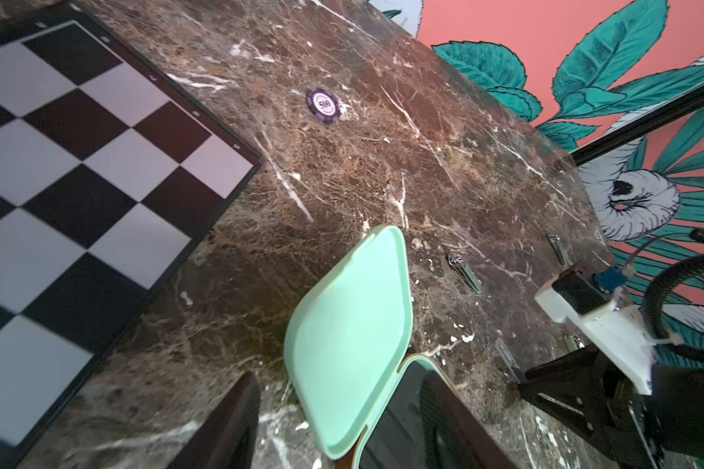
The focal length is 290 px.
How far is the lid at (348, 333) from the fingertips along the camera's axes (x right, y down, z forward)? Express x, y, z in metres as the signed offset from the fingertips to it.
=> (0.007, 0.010, 0.073)
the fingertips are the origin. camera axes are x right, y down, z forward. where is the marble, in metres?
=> (0.123, -0.127, 0.280)
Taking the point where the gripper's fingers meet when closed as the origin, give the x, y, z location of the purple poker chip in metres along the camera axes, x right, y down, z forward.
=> (-0.014, -0.169, 0.204)
